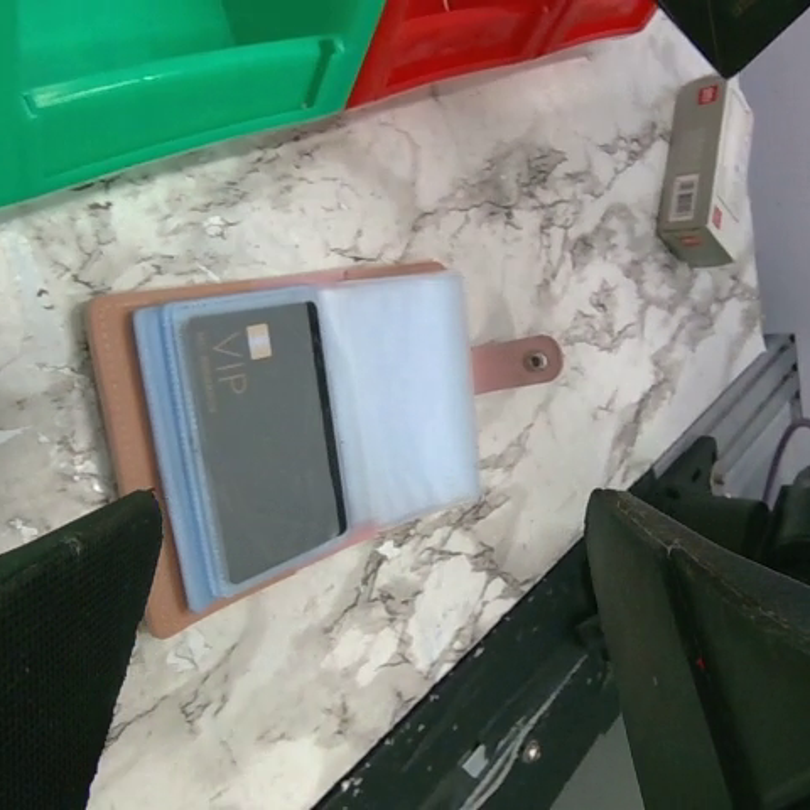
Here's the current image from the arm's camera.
Prompt: What is the forward (approach-axis) distance from the jaw tips to the green bin @ (81, 88)?
(1) 77 mm
(2) 180 mm
(3) 275 mm
(4) 118 mm
Response: (1)

Prompt: What about the thin credit card @ (255, 350), within 40 mm of the jaw tips?
(1) Yes
(2) No
Response: (2)

Prompt: Is the pointing axis of your fingers within 40 mm of the green bin @ (81, 88)?
(1) No
(2) Yes
Response: (1)

